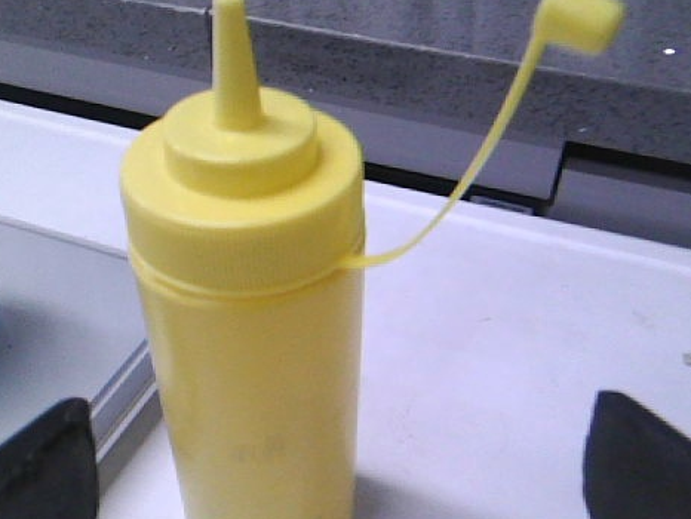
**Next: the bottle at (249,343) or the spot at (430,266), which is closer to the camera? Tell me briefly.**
Closer: the bottle at (249,343)

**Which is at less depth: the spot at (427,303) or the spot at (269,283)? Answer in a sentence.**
I'd say the spot at (269,283).

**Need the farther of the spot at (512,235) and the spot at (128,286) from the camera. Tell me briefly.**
The spot at (512,235), I'd say.

